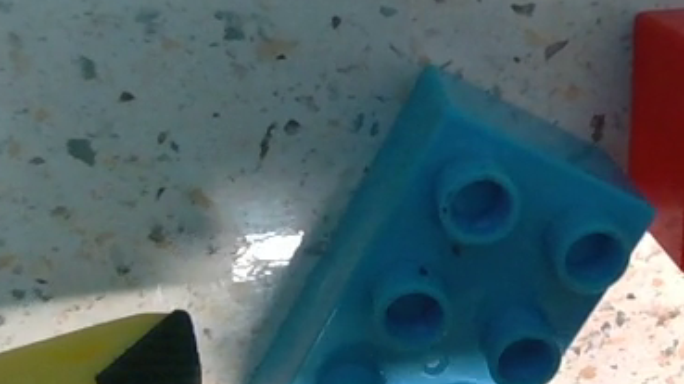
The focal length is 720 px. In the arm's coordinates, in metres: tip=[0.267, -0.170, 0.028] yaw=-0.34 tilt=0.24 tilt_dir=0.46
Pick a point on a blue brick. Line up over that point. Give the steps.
Blue brick: at (440, 338)
Spot straight below the gripper: (448, 351)
Gap right in the image ≈ -0.002 m
Gap up in the image ≈ 0.005 m
Image right, in the arm's axes = (cos(yaw), sin(yaw)) = (cos(-0.34), sin(-0.34)) = (0.943, -0.333)
Image up, in the arm's axes = (-sin(yaw), cos(yaw)) = (0.333, 0.943)
Move = gap right × image right + gap up × image up = -0.002 × (0.943, -0.333) + 0.005 × (0.333, 0.943) = (0.000, 0.005) m
Goal = tip + move = (0.267, -0.170) + (0.000, 0.005) = (0.267, -0.165) m
Length of the move = √(0.000² + 0.005²) = 0.005 m
Lined up already (within 0.02 m)? 0.005 < 0.02, so yes
